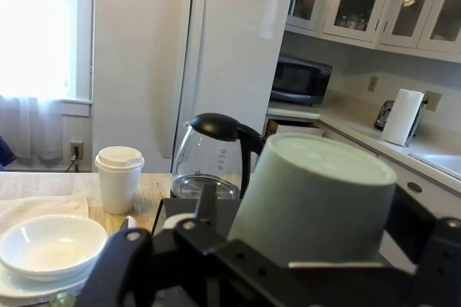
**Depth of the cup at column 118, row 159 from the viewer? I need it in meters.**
approximately 0.597 m

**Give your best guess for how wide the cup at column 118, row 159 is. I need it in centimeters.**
approximately 7.2 cm

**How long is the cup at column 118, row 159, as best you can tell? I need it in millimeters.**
approximately 134 mm

